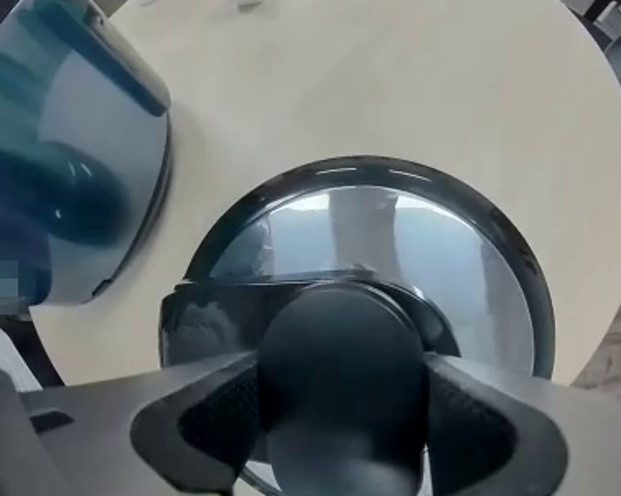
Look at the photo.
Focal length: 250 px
What depth would a depth sensor at the camera report for the black knob at (341, 358) (centimeters)? Round it. Approximately 10 cm
distance from camera to the surface at (434, 89) (centimeters)? Round it. Approximately 19 cm
How far is the black knob at (341, 358) from the surface at (346, 7) (centimeters)? Round it. Approximately 37 cm
How far does the camera sit from the surface at (231, 17) (centimeters)? Round it. Approximately 26 cm
Between the surface at (328, 330) and the surface at (190, 157), what's closest to the camera? The surface at (328, 330)
Measure how far the surface at (231, 17) and the surface at (434, 89) are from each other. I need it in centimeters. Round it. Approximately 30 cm
